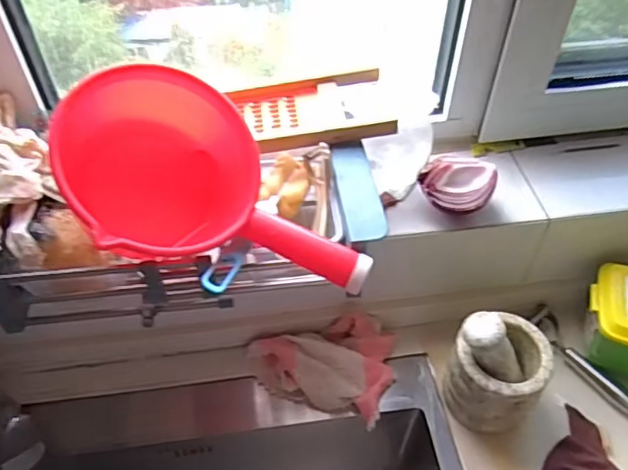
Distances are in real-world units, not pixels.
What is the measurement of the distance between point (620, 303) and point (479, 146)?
25.6 centimetres

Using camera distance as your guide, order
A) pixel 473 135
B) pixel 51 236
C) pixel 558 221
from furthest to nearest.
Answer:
pixel 473 135, pixel 558 221, pixel 51 236

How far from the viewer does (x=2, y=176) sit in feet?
1.65

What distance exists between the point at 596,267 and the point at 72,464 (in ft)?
2.51

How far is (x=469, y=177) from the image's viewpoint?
2.139 ft

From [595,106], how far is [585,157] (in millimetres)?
64

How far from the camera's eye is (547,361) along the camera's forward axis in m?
0.61

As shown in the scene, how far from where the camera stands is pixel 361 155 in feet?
1.95

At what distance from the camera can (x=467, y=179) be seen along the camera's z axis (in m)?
0.65

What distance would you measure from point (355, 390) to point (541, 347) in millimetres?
216

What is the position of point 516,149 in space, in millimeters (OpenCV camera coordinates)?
(268, -114, 756)

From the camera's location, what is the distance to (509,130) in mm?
735

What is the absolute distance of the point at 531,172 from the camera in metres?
0.73

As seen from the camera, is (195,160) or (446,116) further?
(446,116)

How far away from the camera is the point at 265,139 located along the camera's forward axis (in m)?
0.62

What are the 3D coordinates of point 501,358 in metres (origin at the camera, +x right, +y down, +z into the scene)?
(0.198, 0.130, 0.602)

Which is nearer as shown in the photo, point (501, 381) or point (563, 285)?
point (501, 381)

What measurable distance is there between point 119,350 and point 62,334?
2.93 inches

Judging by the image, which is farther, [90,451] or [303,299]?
[90,451]

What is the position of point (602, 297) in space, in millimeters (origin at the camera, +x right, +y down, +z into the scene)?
(349, 75, 690)

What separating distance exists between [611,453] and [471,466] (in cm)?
17.0

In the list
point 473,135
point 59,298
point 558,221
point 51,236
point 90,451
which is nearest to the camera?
point 51,236

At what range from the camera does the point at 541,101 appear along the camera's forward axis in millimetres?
701
